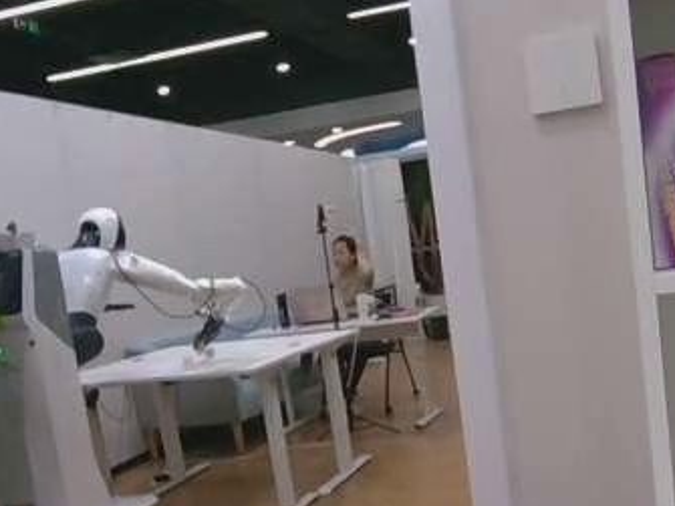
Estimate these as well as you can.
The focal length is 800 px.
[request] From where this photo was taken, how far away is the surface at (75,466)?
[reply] approx. 279 cm
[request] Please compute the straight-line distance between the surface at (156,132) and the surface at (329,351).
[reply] approx. 230 cm
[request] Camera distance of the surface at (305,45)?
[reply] approx. 655 cm
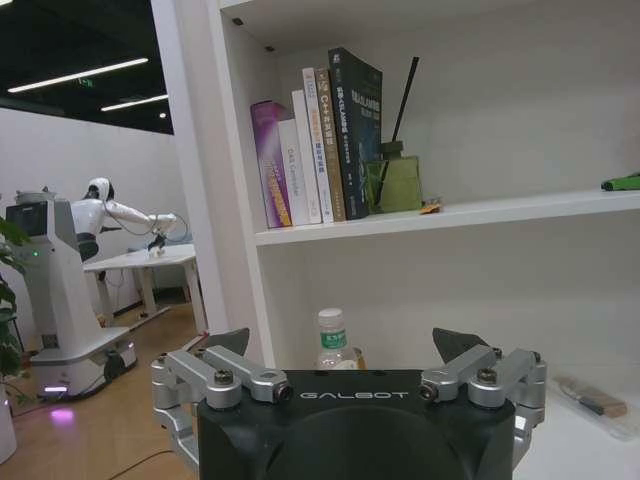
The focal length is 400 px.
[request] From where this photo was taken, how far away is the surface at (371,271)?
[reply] approx. 83 cm
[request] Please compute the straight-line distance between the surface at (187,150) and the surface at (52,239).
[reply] approx. 207 cm
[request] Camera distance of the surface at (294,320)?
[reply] approx. 75 cm
